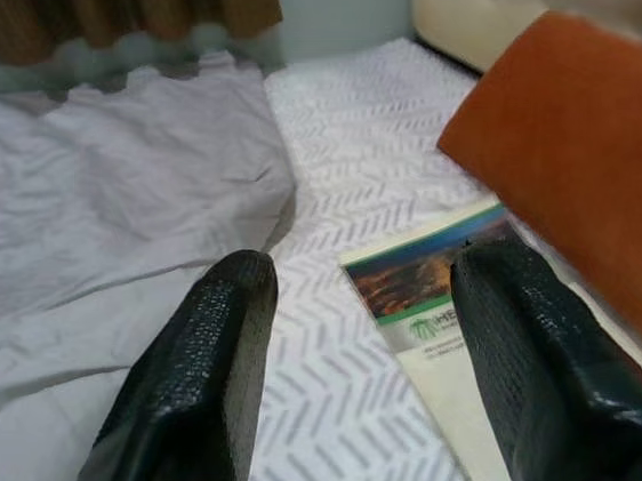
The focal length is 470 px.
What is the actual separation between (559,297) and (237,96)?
2.847ft

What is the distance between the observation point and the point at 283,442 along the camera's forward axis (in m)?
0.37

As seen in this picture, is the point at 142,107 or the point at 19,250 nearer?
the point at 19,250

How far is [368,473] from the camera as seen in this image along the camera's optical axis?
34.6 cm

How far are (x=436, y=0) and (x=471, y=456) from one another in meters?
0.88

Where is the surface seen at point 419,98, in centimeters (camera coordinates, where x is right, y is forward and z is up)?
(18.2, 82.9, 26.0)

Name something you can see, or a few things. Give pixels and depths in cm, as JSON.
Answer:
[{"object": "booklet", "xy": [420, 286], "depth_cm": 47.5}]

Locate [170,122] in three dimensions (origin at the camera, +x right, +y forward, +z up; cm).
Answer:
(-26.8, 81.6, 21.0)

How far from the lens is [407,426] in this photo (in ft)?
1.21

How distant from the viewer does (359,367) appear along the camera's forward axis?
1.347ft

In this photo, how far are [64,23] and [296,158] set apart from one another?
1.813 feet

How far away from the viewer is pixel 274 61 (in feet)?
3.46

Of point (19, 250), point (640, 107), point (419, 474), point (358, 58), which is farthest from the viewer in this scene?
point (358, 58)

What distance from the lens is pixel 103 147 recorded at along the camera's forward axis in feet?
2.52

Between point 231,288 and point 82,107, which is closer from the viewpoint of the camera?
point 231,288

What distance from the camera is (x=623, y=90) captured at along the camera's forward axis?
17.17 inches

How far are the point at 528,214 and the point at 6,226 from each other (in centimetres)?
67.0

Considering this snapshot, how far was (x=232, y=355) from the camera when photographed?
6.6 centimetres
